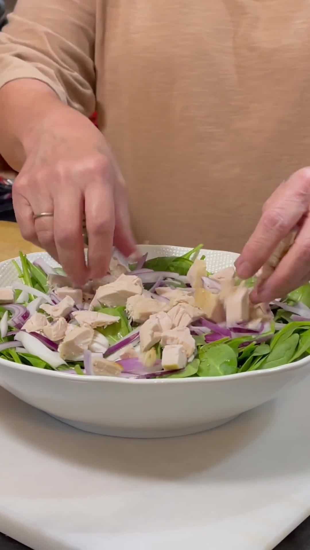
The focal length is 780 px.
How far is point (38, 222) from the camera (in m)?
0.739
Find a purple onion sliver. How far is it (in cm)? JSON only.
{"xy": [123, 343], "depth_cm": 66.8}
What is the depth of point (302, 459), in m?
0.633
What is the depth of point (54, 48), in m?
0.972
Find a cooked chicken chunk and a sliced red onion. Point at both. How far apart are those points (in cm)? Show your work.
Cooked chicken chunk: at (94, 318), depth ~ 68.3 cm
Sliced red onion: at (40, 350), depth ~ 65.0 cm
Gap across the image ~ 4.9 cm
Depth gap = 68.3 - 65.0 = 3.3 cm
Total distance = sqrt(gap across the image**2 + depth gap**2) = sqrt(4.9**2 + 3.3**2) = 5.9 cm
